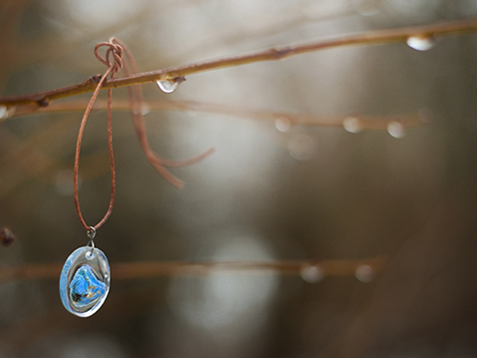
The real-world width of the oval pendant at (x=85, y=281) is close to 1.2 cm.
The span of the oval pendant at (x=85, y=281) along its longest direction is 1.7 cm.
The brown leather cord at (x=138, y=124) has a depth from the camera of 15.6 cm.
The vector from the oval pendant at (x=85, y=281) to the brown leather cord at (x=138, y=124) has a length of 4.5 cm.
